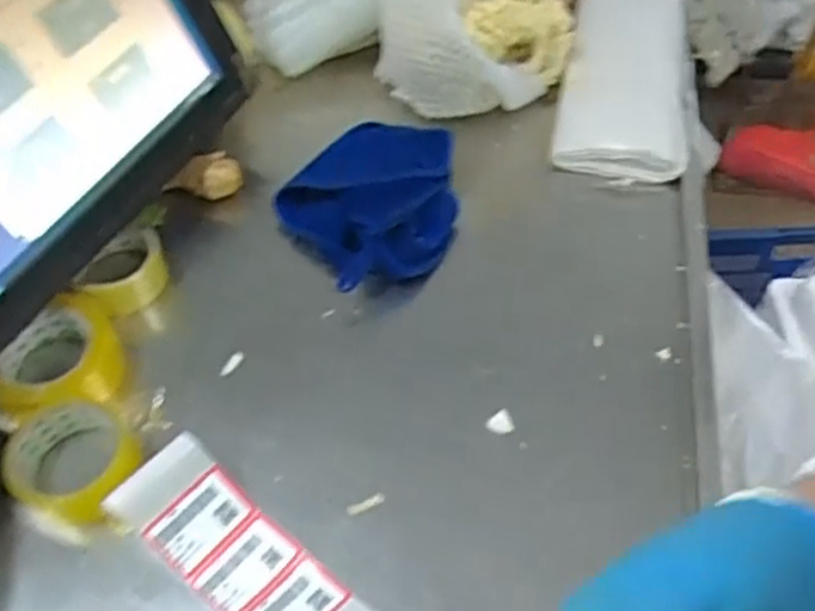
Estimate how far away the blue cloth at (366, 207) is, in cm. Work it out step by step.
Opposite edges: (273, 204), (458, 204)
Real span ≈ 17.9 cm
Span in pixels = 458 − 273 = 185 px
Focal length ≈ 820 px
Depth = focal length × real span ÷ span in pixels = 820 × 17.9 ÷ 185 = 79.3 cm
